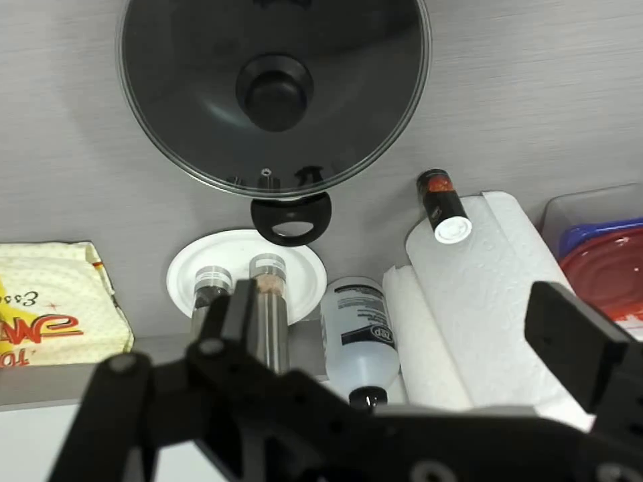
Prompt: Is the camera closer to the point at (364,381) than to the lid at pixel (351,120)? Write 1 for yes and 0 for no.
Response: 0

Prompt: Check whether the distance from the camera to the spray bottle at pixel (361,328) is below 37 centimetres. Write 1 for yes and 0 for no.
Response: 0

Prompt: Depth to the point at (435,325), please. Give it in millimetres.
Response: That's 590 millimetres.

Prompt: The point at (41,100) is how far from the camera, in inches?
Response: Close to 20.3 inches.

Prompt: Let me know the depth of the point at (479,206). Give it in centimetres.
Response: Depth: 62.1 centimetres.

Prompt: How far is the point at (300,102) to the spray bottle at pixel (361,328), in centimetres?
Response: I get 37.6 centimetres.

